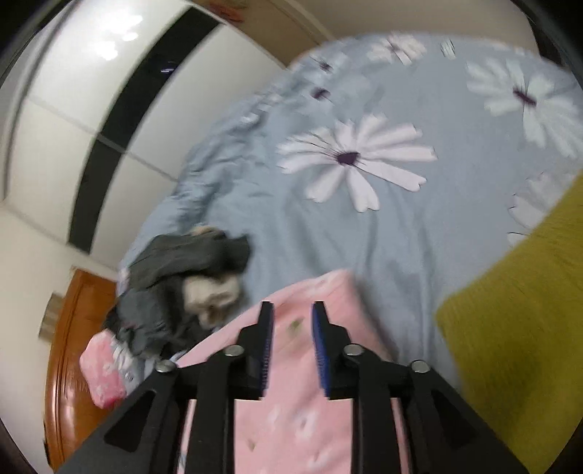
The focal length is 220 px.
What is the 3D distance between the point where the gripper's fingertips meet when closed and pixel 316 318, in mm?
30

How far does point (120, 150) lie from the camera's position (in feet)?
3.508

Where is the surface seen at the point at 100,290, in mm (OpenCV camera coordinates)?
(-1450, 311, 1234)

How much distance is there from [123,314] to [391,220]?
573 mm

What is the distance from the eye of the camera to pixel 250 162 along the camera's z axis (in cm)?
54.0

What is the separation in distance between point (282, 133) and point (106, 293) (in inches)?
68.57

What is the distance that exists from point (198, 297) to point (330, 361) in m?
0.298

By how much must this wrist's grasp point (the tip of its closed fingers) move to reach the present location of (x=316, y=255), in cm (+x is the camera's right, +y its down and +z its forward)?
(2.8, -3.1, 11.9)

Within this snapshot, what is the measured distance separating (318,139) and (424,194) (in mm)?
205

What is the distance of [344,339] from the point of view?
0.285ft

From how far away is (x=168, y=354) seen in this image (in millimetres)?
443

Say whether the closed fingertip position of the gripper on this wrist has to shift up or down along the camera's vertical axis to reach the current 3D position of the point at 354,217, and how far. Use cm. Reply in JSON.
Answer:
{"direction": "up", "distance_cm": 7.4}

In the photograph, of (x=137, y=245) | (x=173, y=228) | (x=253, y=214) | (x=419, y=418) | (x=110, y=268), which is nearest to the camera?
(x=419, y=418)

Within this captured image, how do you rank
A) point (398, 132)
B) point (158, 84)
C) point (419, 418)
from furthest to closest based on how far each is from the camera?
point (158, 84) > point (398, 132) > point (419, 418)

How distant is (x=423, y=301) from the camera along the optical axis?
162 millimetres

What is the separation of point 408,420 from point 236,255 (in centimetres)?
35.8

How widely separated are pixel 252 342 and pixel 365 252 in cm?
16.9

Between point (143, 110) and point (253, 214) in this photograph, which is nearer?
point (253, 214)

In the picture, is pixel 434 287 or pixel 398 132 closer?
pixel 434 287

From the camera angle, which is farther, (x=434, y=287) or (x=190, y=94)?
(x=190, y=94)

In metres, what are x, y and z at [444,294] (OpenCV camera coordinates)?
(0.128, 0.037, 0.151)

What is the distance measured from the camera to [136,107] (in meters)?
0.934

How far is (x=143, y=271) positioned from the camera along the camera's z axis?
43.8 cm

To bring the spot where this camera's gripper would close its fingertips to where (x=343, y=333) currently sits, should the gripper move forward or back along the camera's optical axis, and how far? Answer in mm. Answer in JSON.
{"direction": "back", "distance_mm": 38}

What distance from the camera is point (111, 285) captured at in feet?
4.402

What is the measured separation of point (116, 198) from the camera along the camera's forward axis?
1.266 metres

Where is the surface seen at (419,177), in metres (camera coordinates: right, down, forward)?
(0.140, -0.079, 0.204)
